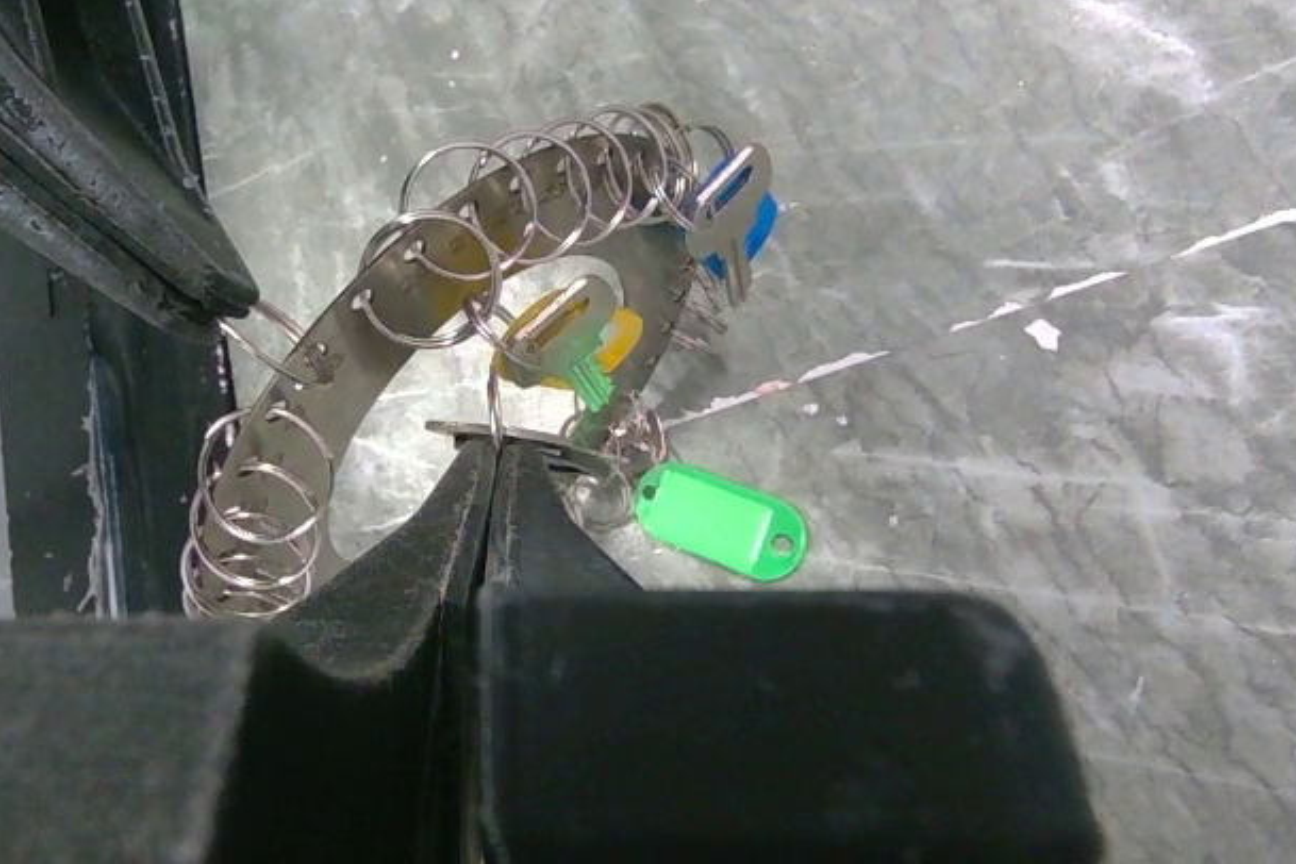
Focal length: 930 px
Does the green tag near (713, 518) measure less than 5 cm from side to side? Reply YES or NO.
YES

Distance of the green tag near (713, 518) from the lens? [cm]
Somewhere near 25.4 cm.

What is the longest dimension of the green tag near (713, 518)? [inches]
Best guess, 1.9 in.

